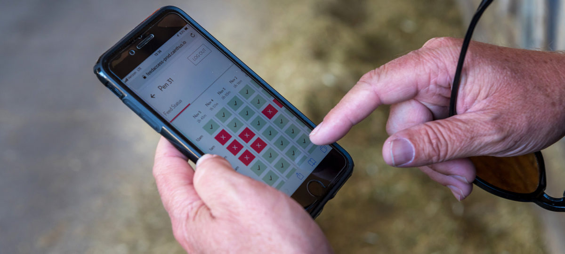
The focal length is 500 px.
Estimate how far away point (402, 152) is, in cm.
23.6
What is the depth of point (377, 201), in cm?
38.2
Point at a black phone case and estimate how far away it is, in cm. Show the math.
Pixel: (177, 135)
Endpoints: (105, 53), (347, 178)
Size in pixels = sqrt((347 - 105)**2 + (178 - 53)**2) = 272 px
Physical size ~ 13.3 cm
Depth = focal length * physical size / size in pixels = 500 * 13.3 / 272 = 24.4 cm
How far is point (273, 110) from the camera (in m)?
0.274
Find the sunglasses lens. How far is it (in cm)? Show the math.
Pixel: (509, 172)
Endpoints: (474, 166), (539, 177)
Size in pixels = sqrt((539 - 474)**2 + (177 - 166)**2) = 66 px
Physical size ~ 3.7 cm
Depth = focal length * physical size / size in pixels = 500 * 3.7 / 66 = 28.0 cm
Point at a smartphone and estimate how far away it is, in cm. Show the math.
Pixel: (218, 107)
Endpoints: (121, 40), (338, 189)
Size in pixels = sqrt((338 - 121)**2 + (189 - 40)**2) = 263 px
Physical size ~ 13.8 cm
Depth = focal length * physical size / size in pixels = 500 * 13.8 / 263 = 26.2 cm
